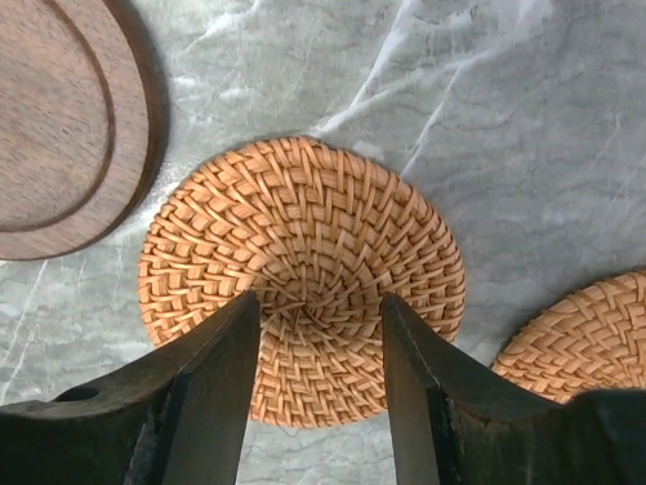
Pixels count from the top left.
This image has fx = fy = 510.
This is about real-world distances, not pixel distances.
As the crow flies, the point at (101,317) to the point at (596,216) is 15.6 cm.
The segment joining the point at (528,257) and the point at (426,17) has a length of 7.6 cm.
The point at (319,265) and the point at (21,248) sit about 8.5 cm from each other.
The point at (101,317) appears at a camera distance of 16.4 cm.
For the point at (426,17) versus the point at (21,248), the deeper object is the point at (21,248).
